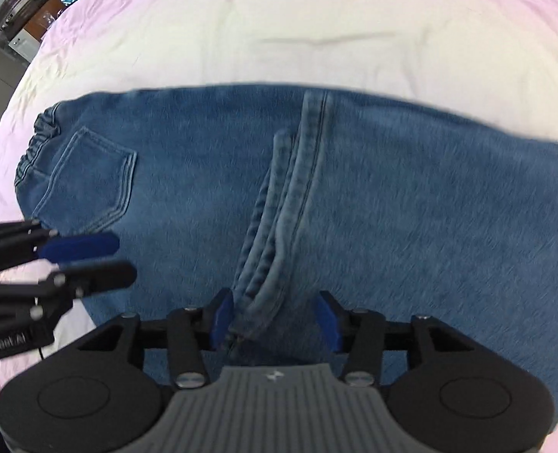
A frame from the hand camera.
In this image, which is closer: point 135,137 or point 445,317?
point 445,317

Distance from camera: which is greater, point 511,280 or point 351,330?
point 511,280

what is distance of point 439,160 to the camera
roughly 177mm

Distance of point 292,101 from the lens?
roughly 218mm

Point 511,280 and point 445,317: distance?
roughly 59mm

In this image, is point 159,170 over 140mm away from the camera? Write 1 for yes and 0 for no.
1

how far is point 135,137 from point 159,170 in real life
roughly 63mm

